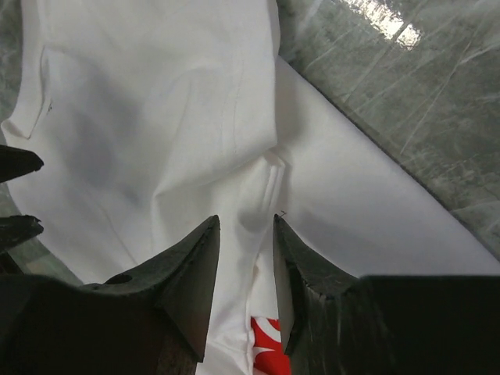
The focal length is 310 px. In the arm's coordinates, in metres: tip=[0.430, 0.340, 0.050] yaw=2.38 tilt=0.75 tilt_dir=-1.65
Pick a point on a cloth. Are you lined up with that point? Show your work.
Cloth: pixel (164, 115)
Going straight down, the gripper lands at: (258, 215)
Gap right in the image: about -0.068 m
Gap up in the image: about 0.047 m
Image right, in the arm's axes = (cos(yaw), sin(yaw)) = (cos(2.38), sin(2.38)) = (-0.724, 0.690)
Image up, in the arm's axes = (-sin(yaw), cos(yaw)) = (-0.690, -0.724)
Move = gap right * image right + gap up * image up = -0.068 * (-0.724, 0.690) + 0.047 * (-0.690, -0.724) = (0.017, -0.081) m
New position = tip + move = (0.430, 0.340) + (0.017, -0.081) = (0.447, 0.259) m
Length of the move = sqrt(0.017^2 + (-0.081)^2) = 0.083 m
Lined up (within 0.02 m)? 0.083 >= 0.02, so no
